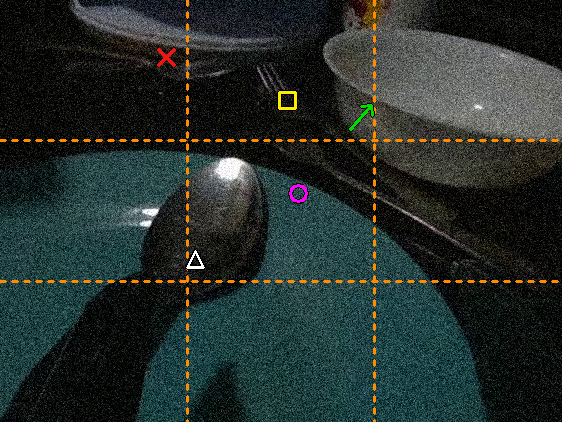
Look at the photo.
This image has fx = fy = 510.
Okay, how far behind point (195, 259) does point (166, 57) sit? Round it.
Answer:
roughly 21 cm
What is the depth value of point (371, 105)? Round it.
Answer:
roughly 24 cm
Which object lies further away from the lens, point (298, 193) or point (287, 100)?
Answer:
point (287, 100)
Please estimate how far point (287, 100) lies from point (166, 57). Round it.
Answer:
roughly 11 cm
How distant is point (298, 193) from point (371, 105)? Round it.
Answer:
roughly 7 cm
